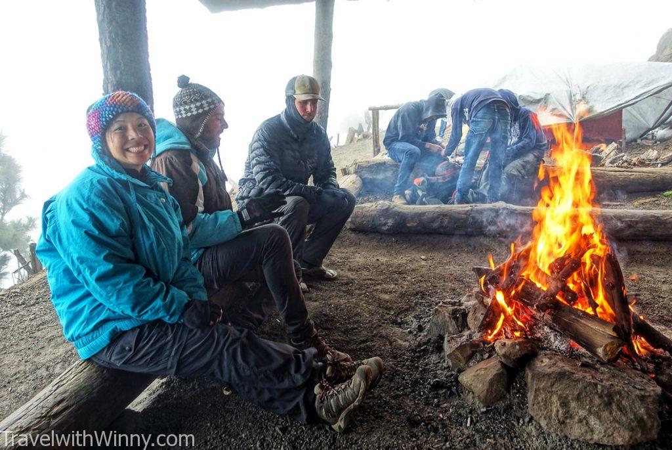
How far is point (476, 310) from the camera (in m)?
2.598
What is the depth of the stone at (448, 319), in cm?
272.9
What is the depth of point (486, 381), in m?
2.121
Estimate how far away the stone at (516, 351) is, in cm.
213.5
